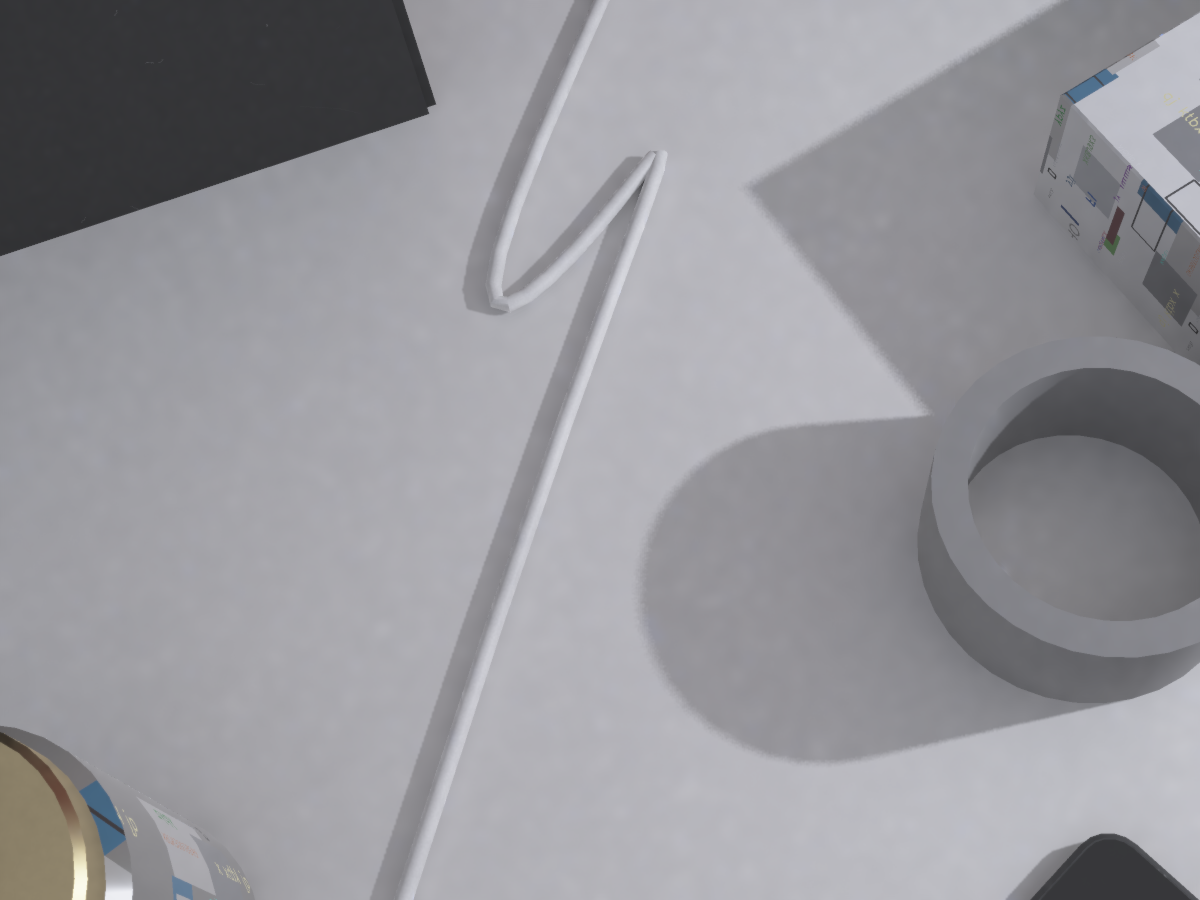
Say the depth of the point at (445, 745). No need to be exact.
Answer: 485 millimeters
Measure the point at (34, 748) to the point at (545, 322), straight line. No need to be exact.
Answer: 228 millimeters
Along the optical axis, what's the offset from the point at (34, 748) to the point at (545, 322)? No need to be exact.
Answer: 160 millimeters
